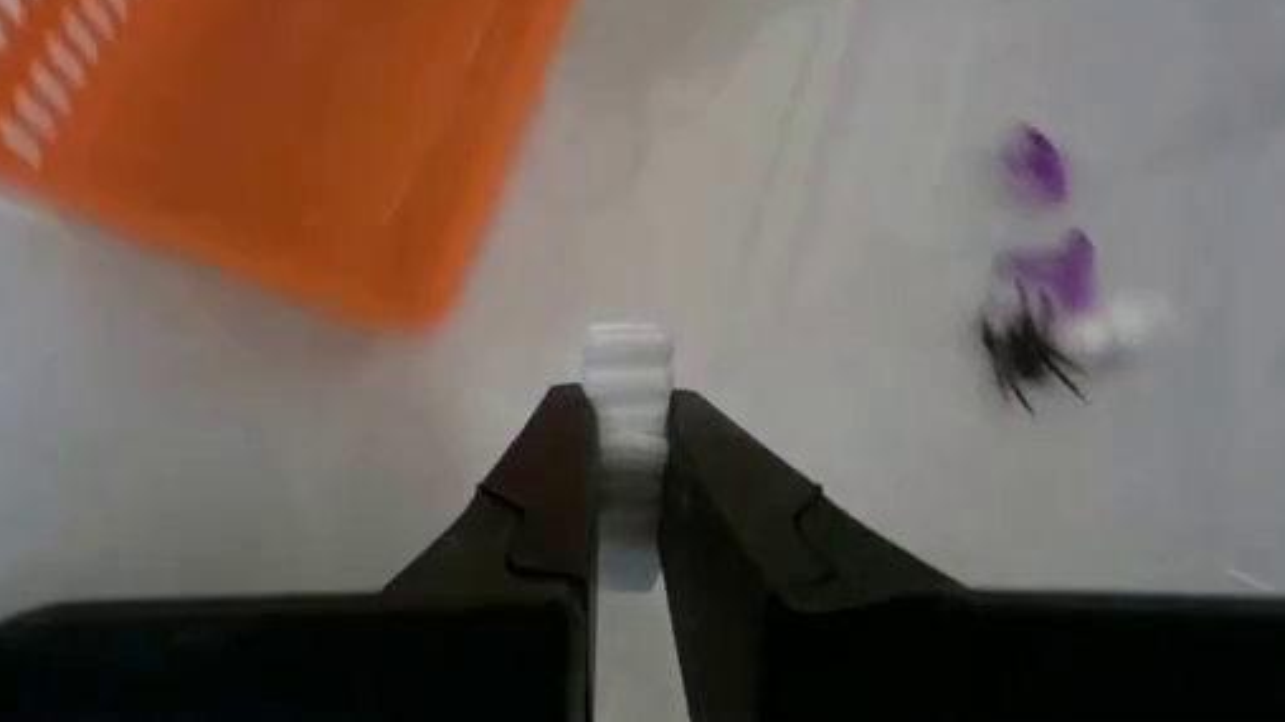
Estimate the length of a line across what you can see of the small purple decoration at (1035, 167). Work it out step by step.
Actual size ≈ 2.5 cm
Edges: (1023, 124), (1046, 204)
Size in pixels = √((1046 - 1023)² + (204 - 124)²) = 83 px
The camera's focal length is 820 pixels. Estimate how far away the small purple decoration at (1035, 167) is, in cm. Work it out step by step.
Depth = focal length × actual size / size in pixels = 820 × 2.5 / 83 = 24.7 cm
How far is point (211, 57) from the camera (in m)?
0.205
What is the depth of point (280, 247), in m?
0.194
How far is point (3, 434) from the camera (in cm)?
17.8
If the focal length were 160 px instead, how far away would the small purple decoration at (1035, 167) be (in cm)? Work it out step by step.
Depth = focal length × actual size / size in pixels = 160 × 2.5 / 83 = 4.8 cm
